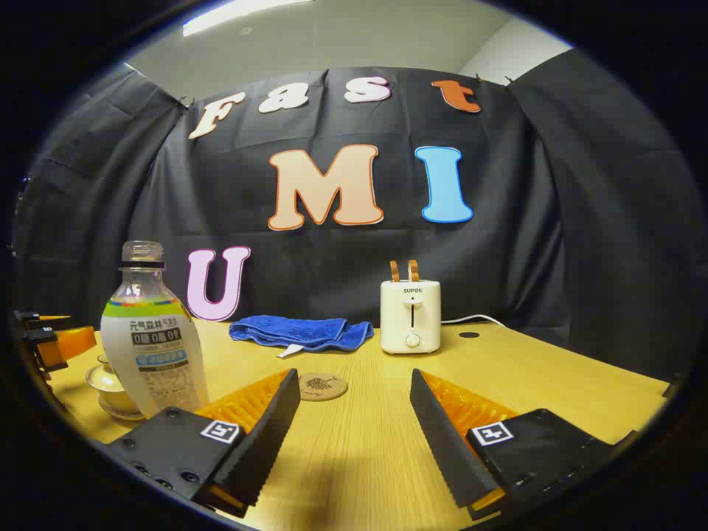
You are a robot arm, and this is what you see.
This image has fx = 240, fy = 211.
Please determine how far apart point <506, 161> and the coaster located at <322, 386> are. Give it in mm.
roughly 890 millimeters
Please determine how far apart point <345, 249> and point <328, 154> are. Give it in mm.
roughly 369 millimeters
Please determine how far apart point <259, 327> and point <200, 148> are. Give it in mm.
roughly 874 millimeters
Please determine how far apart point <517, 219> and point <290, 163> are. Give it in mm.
roughly 785 millimeters
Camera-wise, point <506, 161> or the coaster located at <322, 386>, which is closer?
Pretty sure it's the coaster located at <322, 386>.
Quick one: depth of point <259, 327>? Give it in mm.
Estimated at 566 millimeters.
